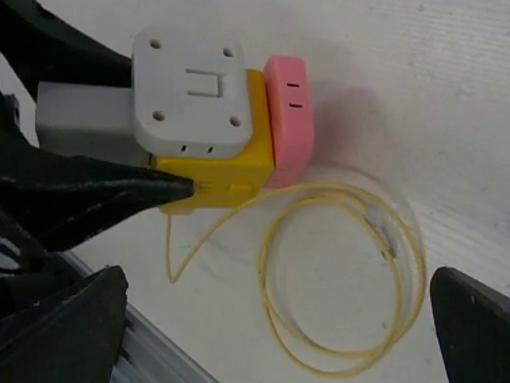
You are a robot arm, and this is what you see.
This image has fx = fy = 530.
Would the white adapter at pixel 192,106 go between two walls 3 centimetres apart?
no
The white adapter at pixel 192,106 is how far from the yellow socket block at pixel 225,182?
45 millimetres
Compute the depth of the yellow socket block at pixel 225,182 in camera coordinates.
274 millimetres
